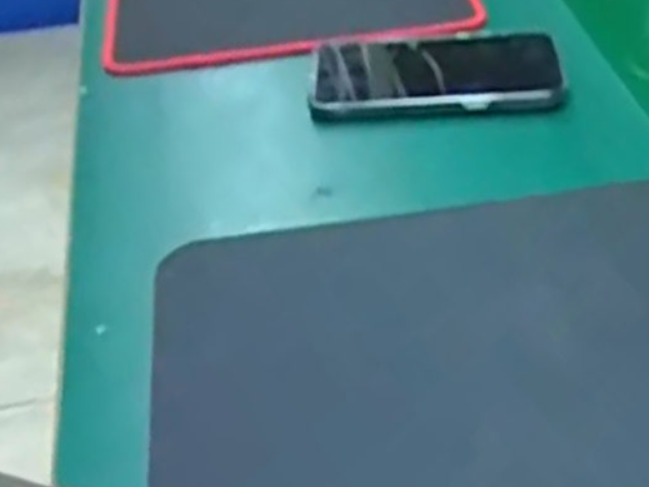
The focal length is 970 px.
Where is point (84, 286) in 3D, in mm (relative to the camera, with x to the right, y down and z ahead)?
(-126, 22, 519)

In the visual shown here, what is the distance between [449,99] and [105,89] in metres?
0.263

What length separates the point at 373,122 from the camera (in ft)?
2.135

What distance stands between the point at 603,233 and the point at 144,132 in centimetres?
31.1

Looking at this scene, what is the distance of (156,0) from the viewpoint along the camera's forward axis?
91.3 centimetres

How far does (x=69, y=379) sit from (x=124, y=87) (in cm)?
29.9

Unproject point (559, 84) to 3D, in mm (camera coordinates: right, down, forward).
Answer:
(158, -107, 649)

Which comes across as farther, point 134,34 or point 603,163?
point 134,34

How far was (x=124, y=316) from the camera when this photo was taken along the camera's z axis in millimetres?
508

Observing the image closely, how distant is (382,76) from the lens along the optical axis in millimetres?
687

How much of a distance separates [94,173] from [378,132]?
185 mm

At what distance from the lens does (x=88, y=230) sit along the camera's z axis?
1.868 ft

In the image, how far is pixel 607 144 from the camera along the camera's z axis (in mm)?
633

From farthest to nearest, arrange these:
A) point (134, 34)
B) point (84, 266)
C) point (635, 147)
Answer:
1. point (134, 34)
2. point (635, 147)
3. point (84, 266)

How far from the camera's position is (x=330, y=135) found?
0.659 metres

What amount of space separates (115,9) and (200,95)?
21.0 cm

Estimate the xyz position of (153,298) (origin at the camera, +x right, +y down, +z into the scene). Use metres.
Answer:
(-0.090, 0.029, 0.519)

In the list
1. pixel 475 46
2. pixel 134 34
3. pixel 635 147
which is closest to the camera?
pixel 635 147

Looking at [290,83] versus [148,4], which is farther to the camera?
[148,4]

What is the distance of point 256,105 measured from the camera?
0.672 m

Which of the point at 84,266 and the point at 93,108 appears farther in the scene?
the point at 93,108

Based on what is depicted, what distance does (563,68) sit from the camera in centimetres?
65.7
